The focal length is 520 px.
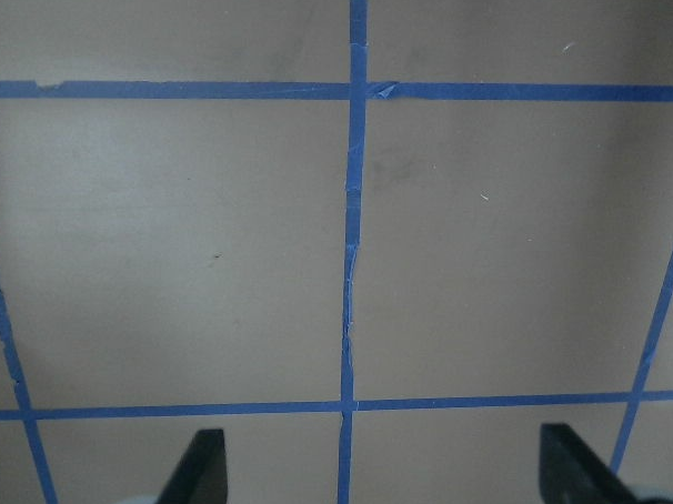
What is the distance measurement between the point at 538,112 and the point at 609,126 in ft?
0.161

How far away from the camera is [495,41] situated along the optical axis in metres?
0.305

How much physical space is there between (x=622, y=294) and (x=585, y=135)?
0.127 m

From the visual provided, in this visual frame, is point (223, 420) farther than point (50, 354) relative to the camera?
Yes

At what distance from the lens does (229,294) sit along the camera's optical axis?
360 millimetres

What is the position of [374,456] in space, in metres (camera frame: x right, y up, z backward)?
(0.032, -0.169, -0.425)

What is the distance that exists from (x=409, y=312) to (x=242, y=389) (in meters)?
0.139

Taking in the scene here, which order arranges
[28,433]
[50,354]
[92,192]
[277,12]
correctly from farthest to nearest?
[28,433] → [50,354] → [92,192] → [277,12]

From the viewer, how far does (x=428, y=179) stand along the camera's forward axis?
336mm

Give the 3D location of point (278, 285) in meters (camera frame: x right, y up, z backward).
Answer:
(-0.041, -0.024, -0.360)

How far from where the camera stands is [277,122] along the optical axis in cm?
31.7

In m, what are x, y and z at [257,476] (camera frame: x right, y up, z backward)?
(-0.066, -0.186, -0.426)

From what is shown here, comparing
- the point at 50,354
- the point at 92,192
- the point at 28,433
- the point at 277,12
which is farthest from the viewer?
the point at 28,433

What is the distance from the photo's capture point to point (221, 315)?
0.366 meters

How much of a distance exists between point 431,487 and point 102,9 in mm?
429

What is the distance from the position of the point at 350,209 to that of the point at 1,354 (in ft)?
0.883

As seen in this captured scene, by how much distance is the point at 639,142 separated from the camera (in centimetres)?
33.4

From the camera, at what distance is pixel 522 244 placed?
35.8cm

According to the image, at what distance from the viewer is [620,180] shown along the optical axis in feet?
1.127

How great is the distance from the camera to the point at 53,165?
12.55 inches

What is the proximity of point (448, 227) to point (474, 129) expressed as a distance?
6.6 centimetres

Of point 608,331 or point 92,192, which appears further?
point 608,331

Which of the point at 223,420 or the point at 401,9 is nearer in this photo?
the point at 401,9
